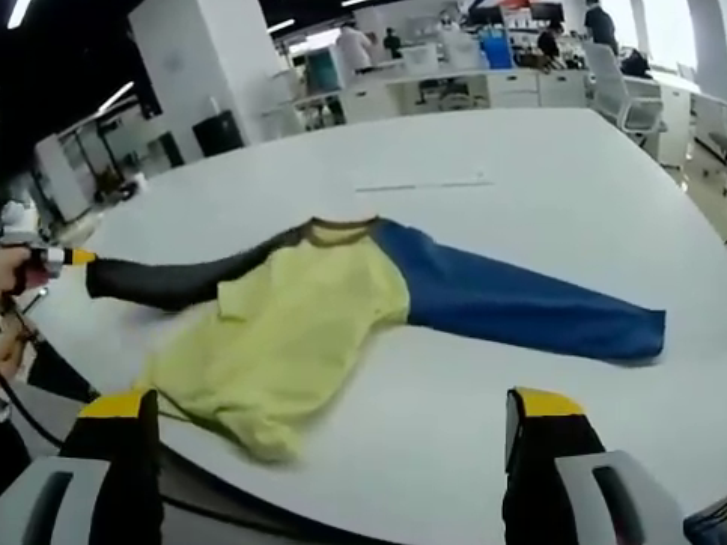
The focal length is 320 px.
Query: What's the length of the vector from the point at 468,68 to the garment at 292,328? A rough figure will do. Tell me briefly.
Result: approx 246 centimeters
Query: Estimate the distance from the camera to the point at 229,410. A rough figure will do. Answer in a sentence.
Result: The depth is 27 centimeters.
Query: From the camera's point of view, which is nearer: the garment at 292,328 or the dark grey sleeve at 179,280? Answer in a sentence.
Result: The garment is closest.
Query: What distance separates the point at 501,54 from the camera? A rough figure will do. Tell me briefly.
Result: Around 183 centimeters.
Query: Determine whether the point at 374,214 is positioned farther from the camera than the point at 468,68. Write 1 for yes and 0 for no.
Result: 0
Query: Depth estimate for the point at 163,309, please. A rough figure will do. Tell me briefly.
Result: 47 centimeters from the camera.
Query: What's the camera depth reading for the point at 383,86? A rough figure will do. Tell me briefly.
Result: Roughly 217 centimeters from the viewpoint.
